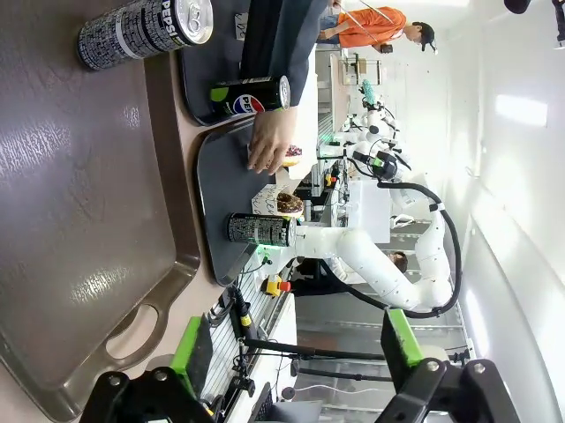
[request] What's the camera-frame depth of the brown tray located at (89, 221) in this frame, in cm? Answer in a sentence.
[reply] From where the picture was taken, the brown tray located at (89, 221) is about 25.0 cm away.
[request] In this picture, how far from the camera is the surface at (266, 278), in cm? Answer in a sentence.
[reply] The surface at (266, 278) has a depth from the camera of 117.9 cm.
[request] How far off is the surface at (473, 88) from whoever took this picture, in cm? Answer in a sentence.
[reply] The camera is separated from the surface at (473, 88) by 255.8 cm.
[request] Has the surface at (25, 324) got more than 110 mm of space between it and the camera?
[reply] yes
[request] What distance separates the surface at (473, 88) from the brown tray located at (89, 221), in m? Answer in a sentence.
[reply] As the crow flies, the surface at (473, 88) to the brown tray located at (89, 221) is 3.337 m.
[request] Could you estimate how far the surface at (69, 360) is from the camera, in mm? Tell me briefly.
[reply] The surface at (69, 360) sits 219 mm from the camera.
